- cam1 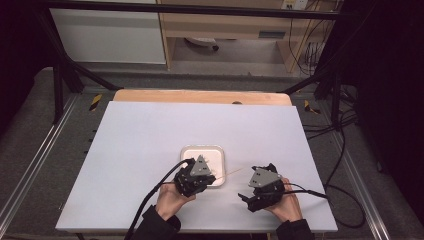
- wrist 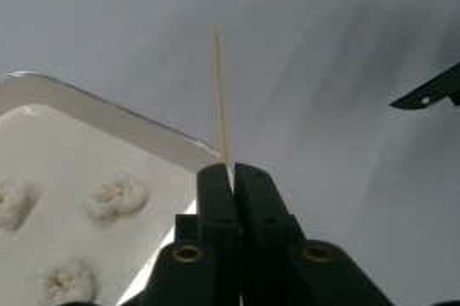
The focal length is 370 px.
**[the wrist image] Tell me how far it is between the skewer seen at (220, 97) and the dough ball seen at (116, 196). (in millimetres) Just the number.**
83

